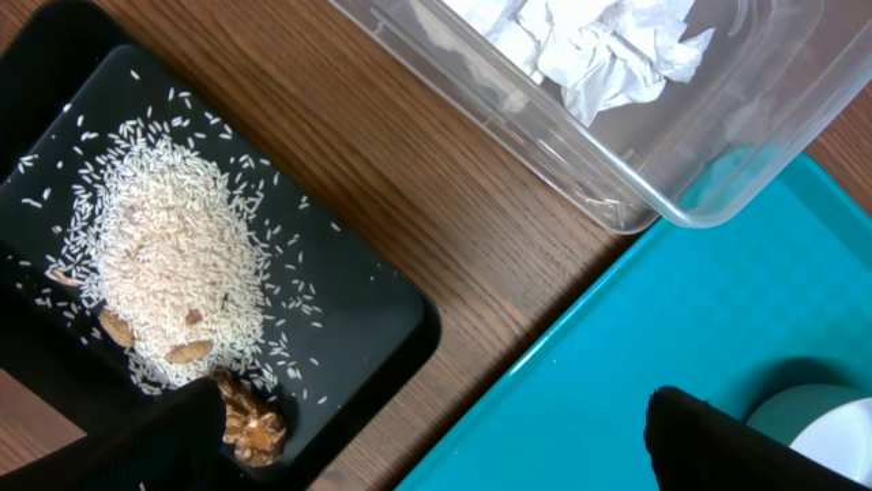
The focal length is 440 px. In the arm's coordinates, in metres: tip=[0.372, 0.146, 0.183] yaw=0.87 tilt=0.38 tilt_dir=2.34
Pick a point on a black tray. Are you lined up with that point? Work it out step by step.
Black tray: pixel (71, 59)
Going straight down, the gripper lands at: (424, 276)
Error right in the picture: about -0.203 m
Error up in the picture: about 0.126 m
Picture right, in the arm's axes = (cos(yaw), sin(yaw)) = (cos(0.87), sin(0.87)) = (0.645, 0.764)
Picture up, in the arm's axes = (-sin(yaw), cos(yaw)) = (-0.764, 0.645)
Move = error right * picture right + error up * picture up = -0.203 * (0.645, 0.764) + 0.126 * (-0.764, 0.645) = (-0.227, -0.074) m
Target = tip + move = (0.372, 0.146) + (-0.227, -0.074) = (0.145, 0.072) m
Distance to move = sqrt((-0.227)^2 + (-0.074)^2) = 0.239 m
Lined up (within 0.02 m)? 0.239 >= 0.02, so no
